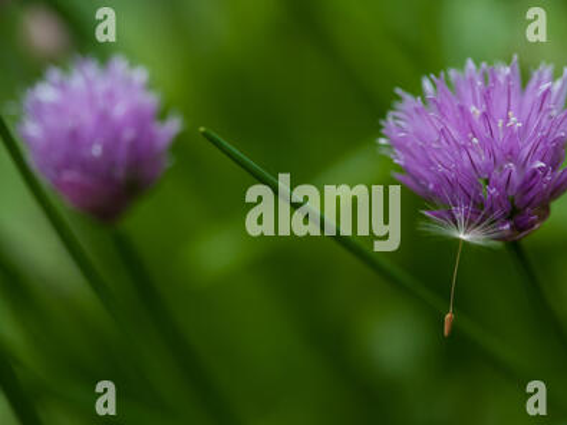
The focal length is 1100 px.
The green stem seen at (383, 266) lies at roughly 14.2 cm from the camera.
